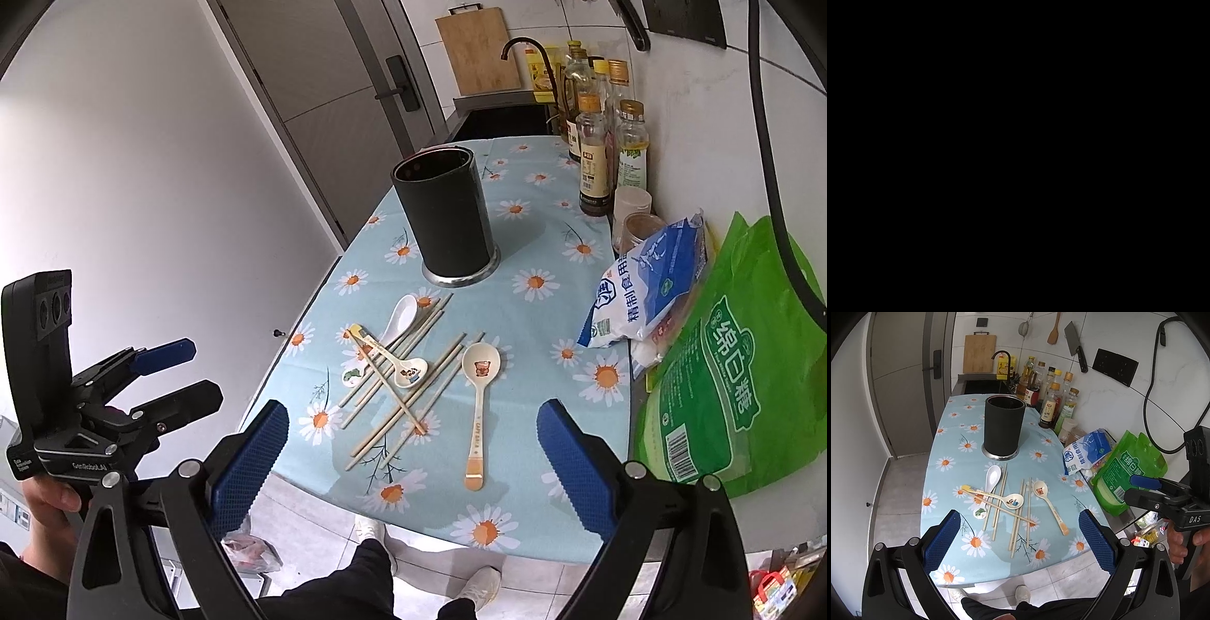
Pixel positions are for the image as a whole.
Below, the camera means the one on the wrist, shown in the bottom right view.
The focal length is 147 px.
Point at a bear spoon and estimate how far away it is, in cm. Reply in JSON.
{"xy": [1044, 497], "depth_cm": 36.5}
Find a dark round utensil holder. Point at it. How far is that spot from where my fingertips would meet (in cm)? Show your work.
Where the fingertips would meet: pixel (1021, 508), depth ≈ 13.1 cm
Dark round utensil holder: pixel (1003, 425), depth ≈ 35.1 cm
Forward = object depth - fingertip depth = 35.1 - 13.1 = 22.0 cm
Right of the fingertips ≈ -4.5 cm
Down from the fingertips ≈ -14.6 cm
Distance = √(forward² + right² + down²) = √(22.0² + (-4.5)² + (-14.6)²) = 26.8 cm
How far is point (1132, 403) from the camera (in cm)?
28.4
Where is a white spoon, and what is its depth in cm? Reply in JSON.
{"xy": [992, 478], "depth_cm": 36.5}
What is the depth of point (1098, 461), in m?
0.387
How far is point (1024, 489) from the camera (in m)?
0.372
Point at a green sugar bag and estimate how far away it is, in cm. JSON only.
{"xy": [1127, 472], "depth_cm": 30.5}
